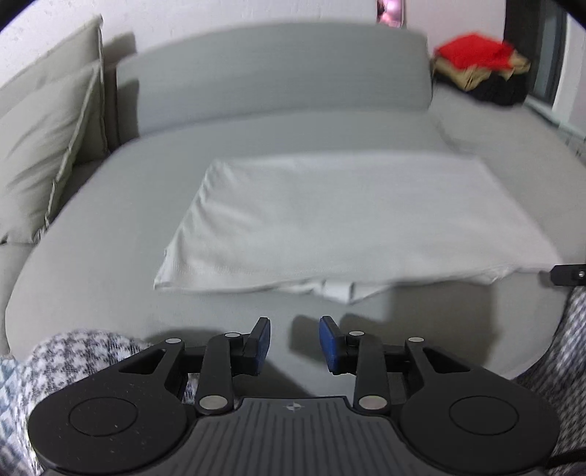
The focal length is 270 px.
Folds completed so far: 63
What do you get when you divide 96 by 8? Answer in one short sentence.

96 divided by 8 is 12.

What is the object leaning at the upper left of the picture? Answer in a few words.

A grey cushion

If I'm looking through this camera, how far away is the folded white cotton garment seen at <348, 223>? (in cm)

27.2cm.

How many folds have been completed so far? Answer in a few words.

63 folds

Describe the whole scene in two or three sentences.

A pale piece of cloth lies folded on the seat of a grey sofa, with a cushion leaning at the left. Black grippers reach in from the bottom, and speckled black and white fabric shows at both lower sides. A bundle of red, black and yellowish material sits at the upper right.

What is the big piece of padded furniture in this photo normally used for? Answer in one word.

Sitting

